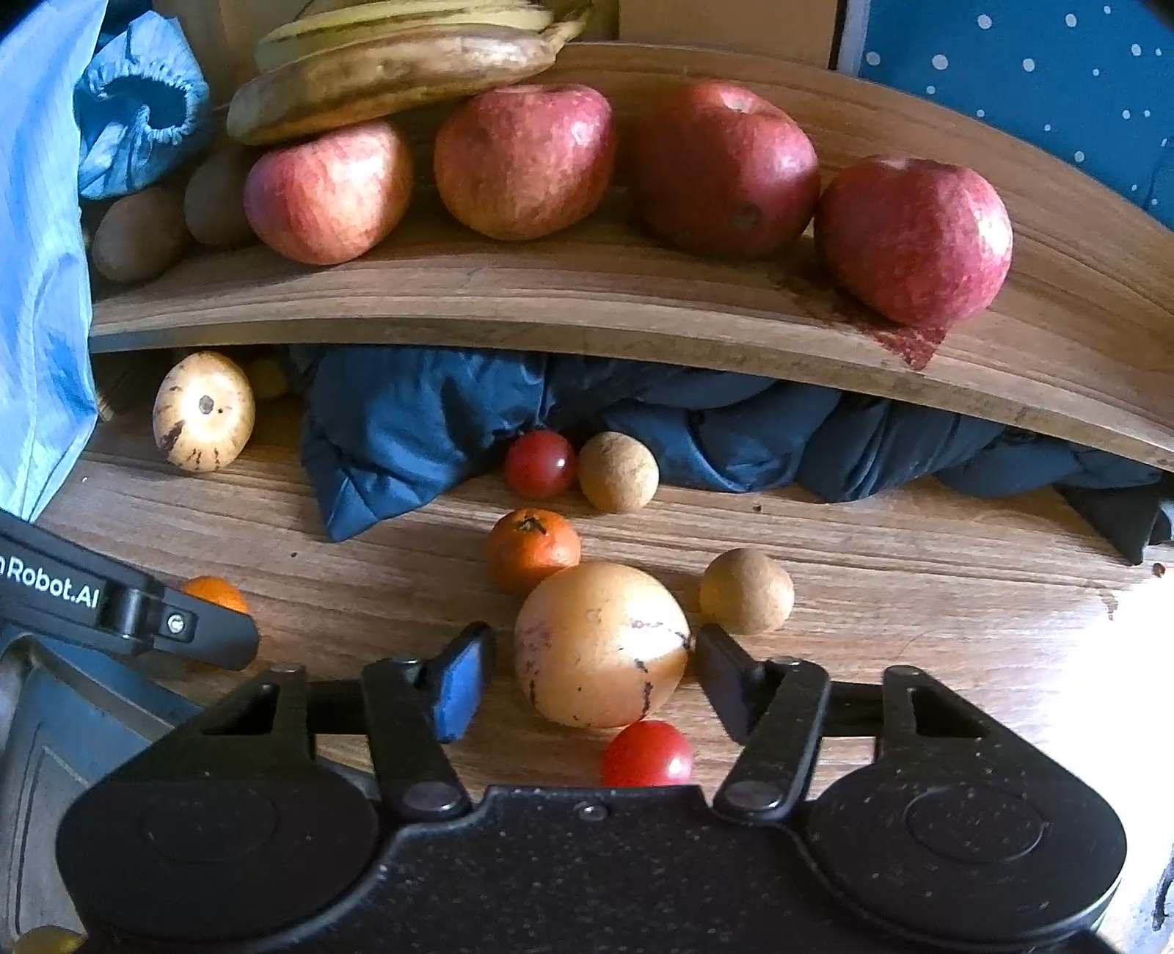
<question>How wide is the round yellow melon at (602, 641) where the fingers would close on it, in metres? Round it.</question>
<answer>0.05 m.</answer>
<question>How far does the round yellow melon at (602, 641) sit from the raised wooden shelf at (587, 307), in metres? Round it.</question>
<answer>0.10 m.</answer>
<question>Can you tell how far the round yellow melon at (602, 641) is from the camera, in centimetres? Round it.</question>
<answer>13 cm.</answer>
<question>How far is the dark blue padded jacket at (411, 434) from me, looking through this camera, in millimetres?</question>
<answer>182 mm.</answer>
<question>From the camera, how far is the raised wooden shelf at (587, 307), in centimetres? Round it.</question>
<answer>16 cm.</answer>
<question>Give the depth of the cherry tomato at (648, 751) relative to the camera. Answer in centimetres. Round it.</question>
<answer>13 cm.</answer>
